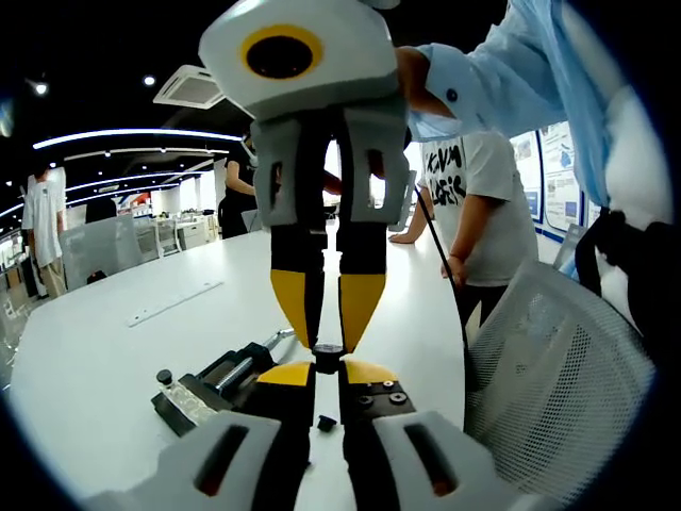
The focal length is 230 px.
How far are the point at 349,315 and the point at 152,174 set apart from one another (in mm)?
7461

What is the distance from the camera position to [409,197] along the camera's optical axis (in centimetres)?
9.3

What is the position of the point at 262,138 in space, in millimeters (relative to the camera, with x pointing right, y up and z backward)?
(-39, 65, -103)

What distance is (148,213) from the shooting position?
489.4 cm

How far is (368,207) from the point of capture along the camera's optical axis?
9.5 centimetres

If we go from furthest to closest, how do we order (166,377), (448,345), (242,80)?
1. (448,345)
2. (166,377)
3. (242,80)

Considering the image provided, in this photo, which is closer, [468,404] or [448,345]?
[468,404]

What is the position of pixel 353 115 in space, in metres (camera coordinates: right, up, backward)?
(0.009, 0.067, -0.089)

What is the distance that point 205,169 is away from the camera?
215.23 inches

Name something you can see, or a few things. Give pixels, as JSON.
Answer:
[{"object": "mesh chair", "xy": [553, 361]}]

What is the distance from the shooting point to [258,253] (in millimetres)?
867

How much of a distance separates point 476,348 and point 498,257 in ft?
1.577

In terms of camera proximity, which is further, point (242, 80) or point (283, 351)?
point (283, 351)

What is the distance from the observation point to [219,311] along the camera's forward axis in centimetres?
40.7

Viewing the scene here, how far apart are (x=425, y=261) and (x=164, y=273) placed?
920 millimetres

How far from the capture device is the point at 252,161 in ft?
4.683

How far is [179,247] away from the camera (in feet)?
8.948

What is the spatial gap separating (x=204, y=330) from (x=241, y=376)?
0.182m
